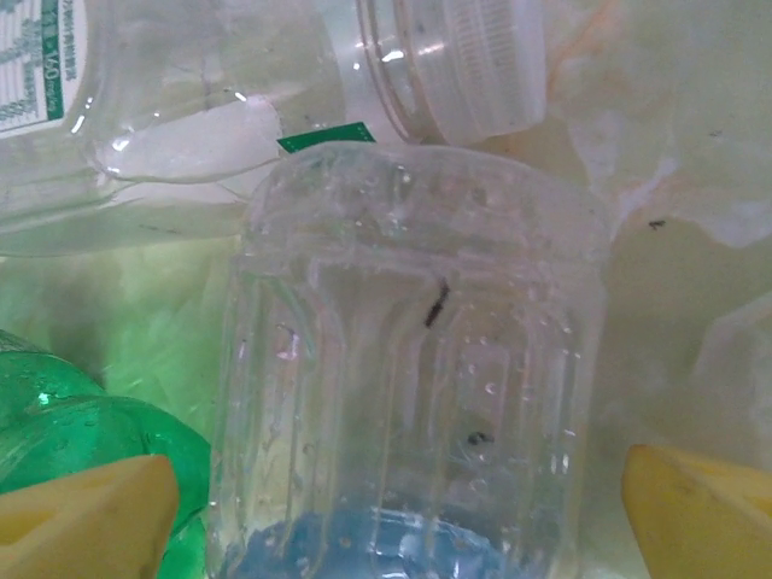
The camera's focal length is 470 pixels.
[request] Sweeping sideways from the photo's centre, which direction gets you to the white container at pixel (148, 111) before you hit the edge, right or left?
[reply] left
[request] After a quarter turn to the right, which edge would the green bottle at pixel (63, 427) be closer to, the bottom or top?
[reply] top
[request] Sweeping sideways from the photo's centre, which direction gets you to the edge without ever passing the white container at pixel (148, 111), right or left?
[reply] right
